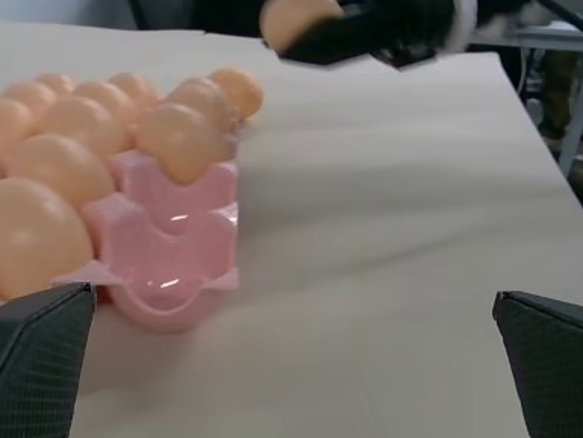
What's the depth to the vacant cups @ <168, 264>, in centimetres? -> 18.8 centimetres
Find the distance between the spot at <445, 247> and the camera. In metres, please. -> 0.254 metres
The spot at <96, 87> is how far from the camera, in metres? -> 0.275 metres
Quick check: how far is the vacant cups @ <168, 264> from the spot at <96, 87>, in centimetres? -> 12.5 centimetres
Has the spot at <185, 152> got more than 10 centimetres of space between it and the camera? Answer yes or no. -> yes
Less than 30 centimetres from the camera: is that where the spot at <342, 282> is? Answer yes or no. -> yes
